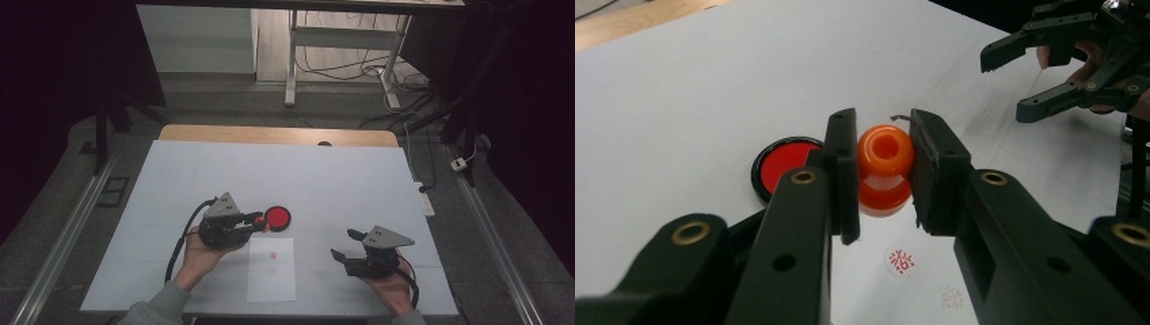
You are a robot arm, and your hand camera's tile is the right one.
[request] How far is the surface at (605, 51) from me, looking through this camera? Roughly is fine. Reply in plain English.
[reply] Roughly 12 inches.
[request] What distance is the round knob near (886, 166) from the camera at? Roughly is fine. Reply in plain English.
[reply] It's 4 inches away.
[request] Distance from camera: which is greater, the surface at (819, 21) or the surface at (929, 194)? Reply in plain English.
[reply] The surface at (819, 21).
[request] Please compare the surface at (995, 236) and the surface at (1049, 111) and say which is nearer to the camera. Reply in plain English.
[reply] The nearer one is the surface at (995, 236).
[request] Length of the straight line joining the surface at (1105, 149) and the surface at (605, 51)? Roughly is fine. Reply in plain English.
[reply] It's about 21 inches.
[request] Please determine whether the surface at (1105, 149) is closer to the camera than the surface at (734, 264).
[reply] no
[request] If you stretched a string from the surface at (995, 236) straight to the round knob near (886, 166), how long would it be? Roughly is fine. Reply in plain English.
[reply] The distance is about 2 inches.
[request] need distance the surface at (929, 194) to the surface at (819, 21)
Roughly is fine. Reply in plain English.
[reply] I'd say 15 inches.
